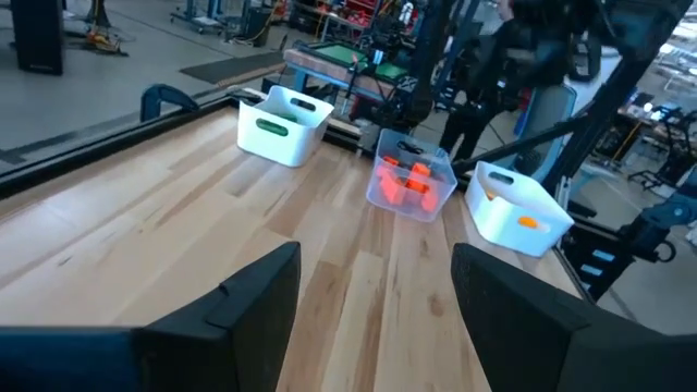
ok so the spot at 167,23 and the spot at 115,52, which one is further away from the camera in this shot Answer: spot at 167,23
Measure the straight-line distance from the spot at 115,52 to the spot at 127,54. Report lengths in metres. Just the number. Answer: 0.1
the depth at the spot at 82,171, in metres? Just the number. Answer: 0.4
Say the depth of the spot at 224,25. Report lengths in metres. Just the number. Answer: 4.7
Which sits closer to the camera, the spot at 127,54 or the spot at 381,181, in this frame? Answer: spot at 381,181
